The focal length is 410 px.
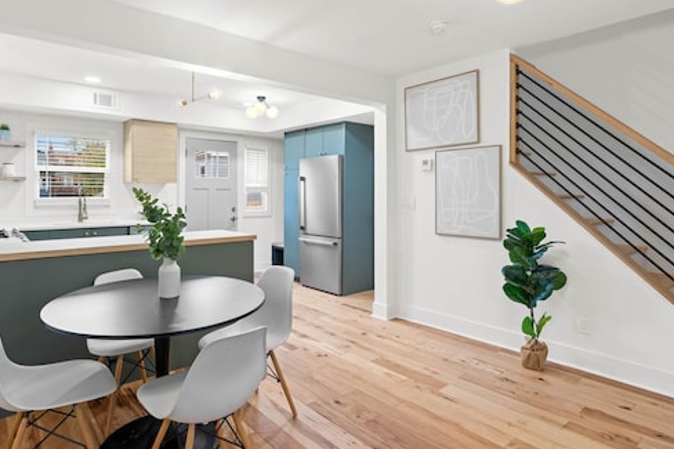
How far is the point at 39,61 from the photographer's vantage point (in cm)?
376

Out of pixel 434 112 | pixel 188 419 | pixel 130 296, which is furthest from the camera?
pixel 434 112

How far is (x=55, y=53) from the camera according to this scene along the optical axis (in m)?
3.51

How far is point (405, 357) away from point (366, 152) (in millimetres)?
2955

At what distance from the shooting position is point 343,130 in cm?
530

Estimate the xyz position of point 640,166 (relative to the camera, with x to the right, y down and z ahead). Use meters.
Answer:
(2.72, -0.53, 3.78)

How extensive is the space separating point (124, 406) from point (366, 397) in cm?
152

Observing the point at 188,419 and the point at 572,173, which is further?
the point at 572,173

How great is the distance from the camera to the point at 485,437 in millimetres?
2350

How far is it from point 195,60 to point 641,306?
3.59 m

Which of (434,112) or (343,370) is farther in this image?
(434,112)

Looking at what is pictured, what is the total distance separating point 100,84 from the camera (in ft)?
15.1

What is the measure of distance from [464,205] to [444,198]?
23cm

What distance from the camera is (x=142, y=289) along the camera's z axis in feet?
7.59

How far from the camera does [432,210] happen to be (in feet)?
13.6

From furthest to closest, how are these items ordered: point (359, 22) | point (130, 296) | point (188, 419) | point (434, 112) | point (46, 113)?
1. point (46, 113)
2. point (434, 112)
3. point (359, 22)
4. point (130, 296)
5. point (188, 419)

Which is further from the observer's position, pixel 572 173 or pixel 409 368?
pixel 572 173

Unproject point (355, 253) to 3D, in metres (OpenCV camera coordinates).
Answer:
(0.24, 0.37, 5.50)

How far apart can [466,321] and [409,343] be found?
1.97 feet

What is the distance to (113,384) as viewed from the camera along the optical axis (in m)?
1.90

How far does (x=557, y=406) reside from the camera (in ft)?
8.81

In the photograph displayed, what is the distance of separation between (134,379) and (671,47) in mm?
4981

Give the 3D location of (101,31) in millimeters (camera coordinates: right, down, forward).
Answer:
(-1484, -1220, 2474)
